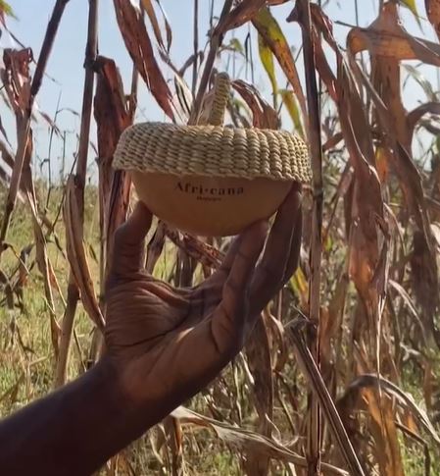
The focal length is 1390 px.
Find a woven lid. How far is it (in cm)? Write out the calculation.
Pixel: (213, 151)
Opposite edges: (117, 147), (307, 157)
Size in the image = sqrt((307 - 117)^2 + (157 - 147)^2) = 190 px
Physical size ≈ 12.9 cm
Distance from the camera = focal length * physical size / size in the image = 1390 * 12.9 / 190 = 94.4 cm
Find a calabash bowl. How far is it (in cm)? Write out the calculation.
Pixel: (212, 174)
Opposite edges: (114, 166), (310, 178)
Size in the image = sqrt((310 - 114)^2 + (178 - 166)^2) = 196 px
Physical size ≈ 13.5 cm
Distance from the camera = focal length * physical size / size in the image = 1390 * 13.5 / 196 = 95.7 cm
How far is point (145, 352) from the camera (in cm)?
98.0
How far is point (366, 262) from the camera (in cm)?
124.1
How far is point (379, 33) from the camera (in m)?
1.246
